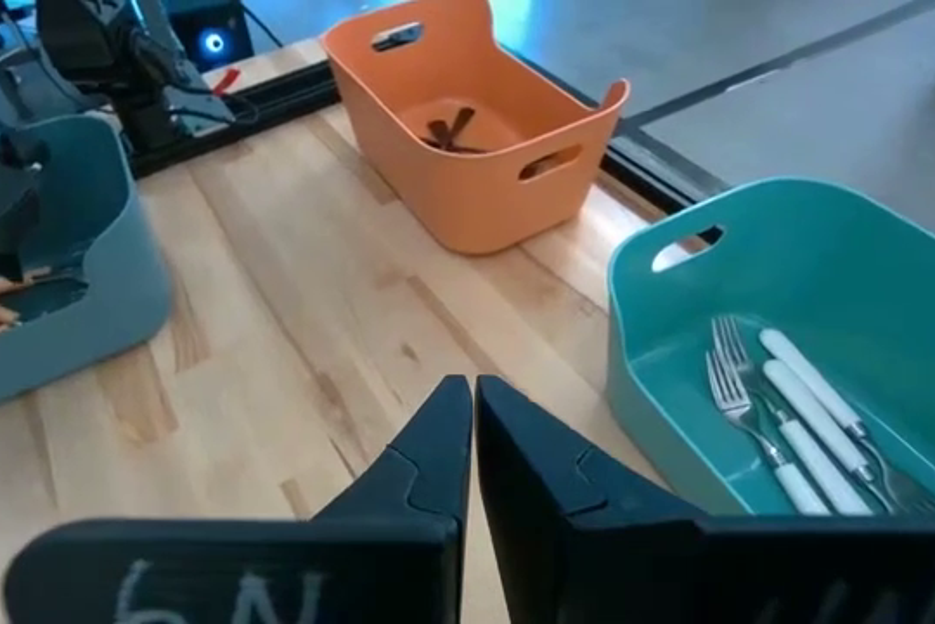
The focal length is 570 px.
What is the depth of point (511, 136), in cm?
60.7
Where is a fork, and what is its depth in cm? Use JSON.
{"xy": [729, 392], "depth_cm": 38.7}
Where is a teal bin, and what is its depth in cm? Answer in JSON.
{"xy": [825, 271], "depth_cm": 37.6}
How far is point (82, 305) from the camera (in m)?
0.383
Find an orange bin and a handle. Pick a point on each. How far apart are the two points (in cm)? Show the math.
Orange bin: pixel (483, 139), depth ≈ 61.4 cm
Handle: pixel (799, 439), depth ≈ 35.8 cm
Gap across the image ≈ 31.9 cm
Depth gap = 61.4 - 35.8 = 25.6 cm
Distance = √(gap across the image² + depth gap²) = √(31.9² + 25.6²) = 40.9 cm
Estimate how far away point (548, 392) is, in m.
0.405
